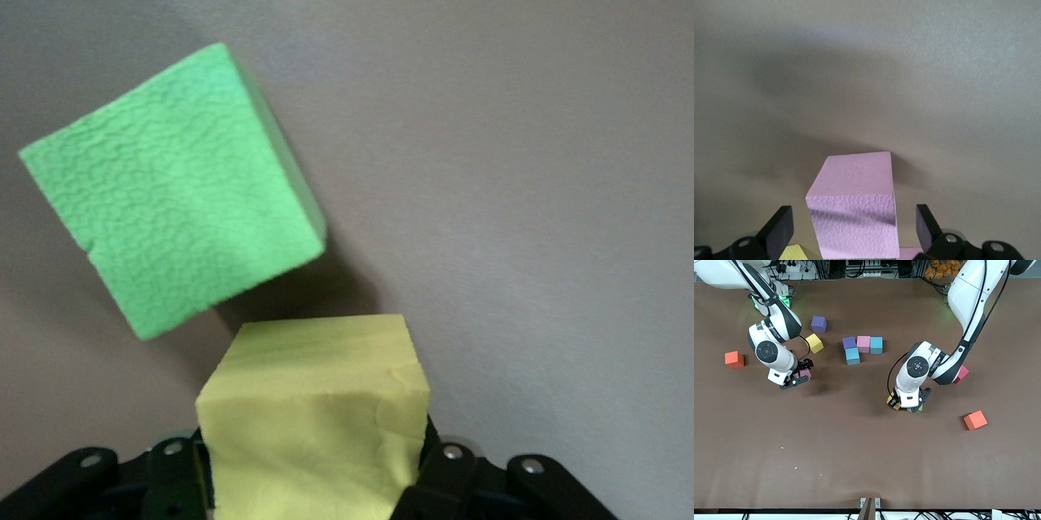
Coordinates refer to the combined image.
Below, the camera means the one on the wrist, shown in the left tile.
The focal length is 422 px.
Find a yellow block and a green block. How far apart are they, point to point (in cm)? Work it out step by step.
Yellow block: pixel (308, 424), depth ≈ 11.3 cm
Green block: pixel (174, 233), depth ≈ 11.2 cm
Offset across the image ≈ 6.2 cm
Depth offset = 11.3 − 11.2 = 0.1 cm
Total distance = √(offset across the image² + depth offset²) = √(6.2² + 0.1²) = 6.2 cm
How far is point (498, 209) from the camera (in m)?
0.175
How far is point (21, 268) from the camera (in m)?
0.172
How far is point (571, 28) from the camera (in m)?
0.160
